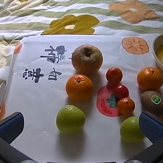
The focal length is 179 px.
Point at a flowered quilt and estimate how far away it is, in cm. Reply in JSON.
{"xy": [60, 7], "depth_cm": 104.6}
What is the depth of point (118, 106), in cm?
35.9
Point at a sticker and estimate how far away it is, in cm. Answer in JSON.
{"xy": [156, 100], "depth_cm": 34.2}
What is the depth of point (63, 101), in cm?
39.0
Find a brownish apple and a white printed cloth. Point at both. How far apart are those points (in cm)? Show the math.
Brownish apple: pixel (86, 59), depth: about 39.7 cm
White printed cloth: pixel (41, 115), depth: about 36.7 cm
Gap in the image plane: about 15.4 cm
Depth gap = 39.7 - 36.7 = 3.0 cm
Straight-line distance = sqrt(gap in the image plane^2 + depth gap^2) = sqrt(15.4^2 + 3.0^2) = 15.7 cm
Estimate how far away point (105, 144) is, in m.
0.32
